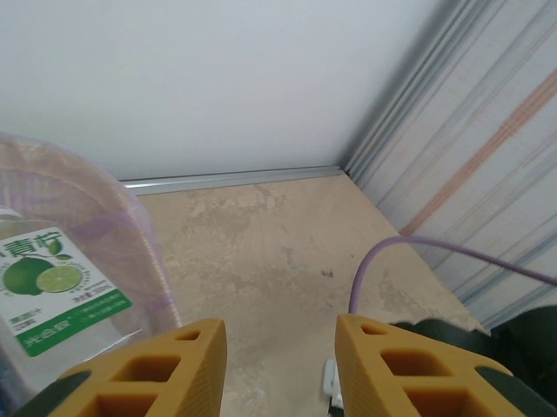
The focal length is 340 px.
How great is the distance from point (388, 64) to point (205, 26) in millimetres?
530

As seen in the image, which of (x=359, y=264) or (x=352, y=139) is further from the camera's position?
(x=352, y=139)

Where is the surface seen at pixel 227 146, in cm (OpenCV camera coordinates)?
(-11.2, -14.2, 80.2)

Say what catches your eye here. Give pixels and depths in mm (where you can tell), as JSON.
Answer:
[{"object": "pale pink mesh bin", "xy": [114, 218]}, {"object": "purple cable", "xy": [363, 264]}, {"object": "lime label", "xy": [55, 294], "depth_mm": 186}]

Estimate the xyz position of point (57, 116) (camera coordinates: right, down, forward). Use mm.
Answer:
(-358, -148, 553)

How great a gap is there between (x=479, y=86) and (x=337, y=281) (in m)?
0.563

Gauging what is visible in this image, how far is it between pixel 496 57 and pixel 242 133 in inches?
23.38

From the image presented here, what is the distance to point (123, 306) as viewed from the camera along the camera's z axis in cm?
18.8

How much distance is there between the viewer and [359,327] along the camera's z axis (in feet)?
0.266

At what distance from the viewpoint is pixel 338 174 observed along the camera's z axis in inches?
39.84

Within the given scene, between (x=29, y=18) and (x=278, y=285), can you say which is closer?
(x=29, y=18)

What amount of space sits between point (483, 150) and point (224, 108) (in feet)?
1.993

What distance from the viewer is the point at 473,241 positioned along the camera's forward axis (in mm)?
830

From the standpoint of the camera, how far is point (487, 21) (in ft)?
2.461

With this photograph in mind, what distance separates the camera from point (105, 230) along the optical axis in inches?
8.64

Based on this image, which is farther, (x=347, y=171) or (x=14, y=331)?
(x=347, y=171)

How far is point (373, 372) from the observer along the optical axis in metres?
0.062

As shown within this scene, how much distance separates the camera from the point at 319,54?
739 mm
